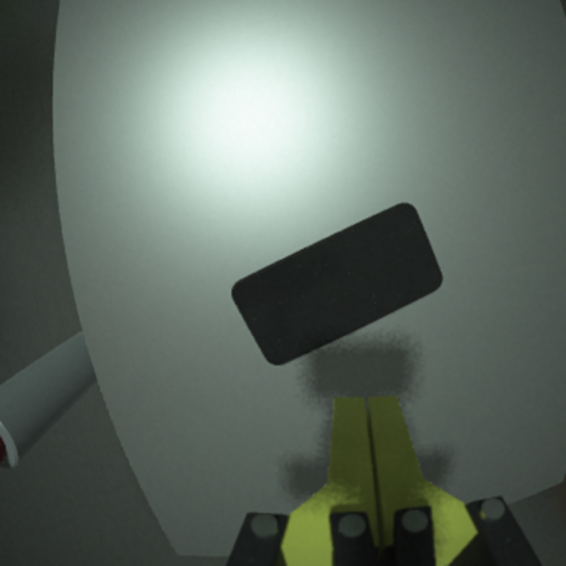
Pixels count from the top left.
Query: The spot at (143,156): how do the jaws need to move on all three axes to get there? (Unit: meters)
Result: Along the gripper's own axes, the spot at (143,156) is offset from the fingertips by 0.153 m to the left, 0.039 m up and 0.212 m forward.
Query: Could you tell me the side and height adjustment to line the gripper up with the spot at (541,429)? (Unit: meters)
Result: For the TCP to aim directly at the spot at (541,429), the required in-plane correction is 0.244 m to the right and 0.237 m down.
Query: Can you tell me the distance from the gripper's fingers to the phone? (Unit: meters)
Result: Distance from the claw tips to the phone is estimated at 0.193 m.
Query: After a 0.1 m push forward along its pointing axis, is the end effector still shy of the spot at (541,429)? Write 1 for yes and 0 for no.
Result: 1
